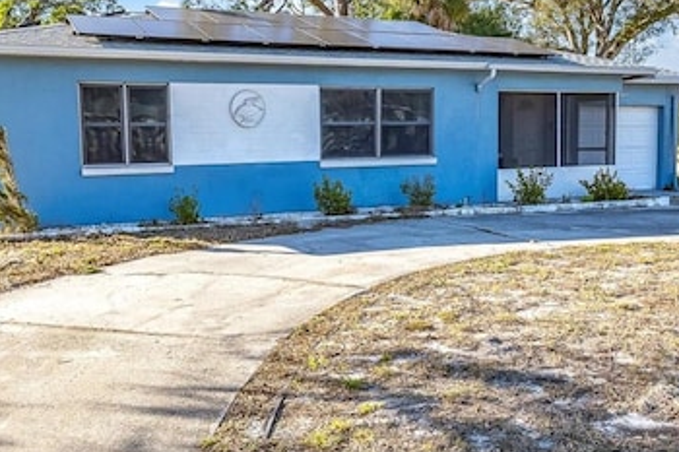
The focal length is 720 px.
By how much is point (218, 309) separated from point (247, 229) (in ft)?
14.5

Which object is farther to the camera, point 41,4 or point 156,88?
point 41,4

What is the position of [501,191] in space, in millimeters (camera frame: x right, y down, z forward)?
(2957, -660, 13803)

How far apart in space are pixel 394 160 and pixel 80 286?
22.7ft

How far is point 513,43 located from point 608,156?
3041 mm

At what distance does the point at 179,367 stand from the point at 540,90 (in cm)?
1106

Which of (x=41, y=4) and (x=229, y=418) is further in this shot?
(x=41, y=4)

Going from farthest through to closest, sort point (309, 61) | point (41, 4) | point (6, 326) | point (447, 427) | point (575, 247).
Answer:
point (41, 4), point (309, 61), point (575, 247), point (6, 326), point (447, 427)

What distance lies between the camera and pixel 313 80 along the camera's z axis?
37.7 ft

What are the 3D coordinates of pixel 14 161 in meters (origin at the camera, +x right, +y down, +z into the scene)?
(-4.54, -0.89, 9.51)

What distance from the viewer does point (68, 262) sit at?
7.58 metres

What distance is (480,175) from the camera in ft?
43.8

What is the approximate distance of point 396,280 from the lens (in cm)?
701

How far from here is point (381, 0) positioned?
24.3 metres

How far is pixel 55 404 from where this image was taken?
3.73 metres

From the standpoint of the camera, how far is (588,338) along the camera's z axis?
5061mm

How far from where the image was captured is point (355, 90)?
11956 mm

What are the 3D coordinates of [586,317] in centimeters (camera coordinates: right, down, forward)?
(180, 67, 562)

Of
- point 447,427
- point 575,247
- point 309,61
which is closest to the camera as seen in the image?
point 447,427

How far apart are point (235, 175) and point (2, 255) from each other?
4.10 meters

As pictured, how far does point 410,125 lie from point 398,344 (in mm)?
8067

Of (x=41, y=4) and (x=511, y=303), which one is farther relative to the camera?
(x=41, y=4)

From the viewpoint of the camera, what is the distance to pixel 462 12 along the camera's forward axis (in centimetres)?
2103
